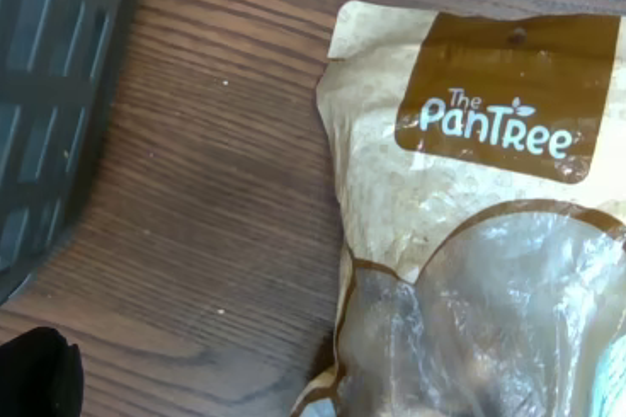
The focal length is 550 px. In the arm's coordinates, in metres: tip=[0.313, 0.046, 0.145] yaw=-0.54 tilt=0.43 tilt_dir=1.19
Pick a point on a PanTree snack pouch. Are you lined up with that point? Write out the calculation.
PanTree snack pouch: at (543, 137)
Where the gripper would land: (357, 248)
Gap right in the image ≈ 0.064 m
Gap up in the image ≈ 0.042 m
Image right, in the arm's axes = (cos(yaw), sin(yaw)) = (cos(-0.54), sin(-0.54)) = (0.858, -0.514)
Image up, in the arm's axes = (-sin(yaw), cos(yaw)) = (0.514, 0.858)
Move = gap right * image right + gap up * image up = 0.064 * (0.858, -0.514) + 0.042 * (0.514, 0.858) = (0.077, 0.003) m
Goal = tip + move = (0.313, 0.046) + (0.077, 0.003) = (0.390, 0.049) m
Distance to move = sqrt(0.077^2 + 0.003^2) = 0.077 m
Lined up (within 0.02 m)? 0.077 >= 0.02, so no
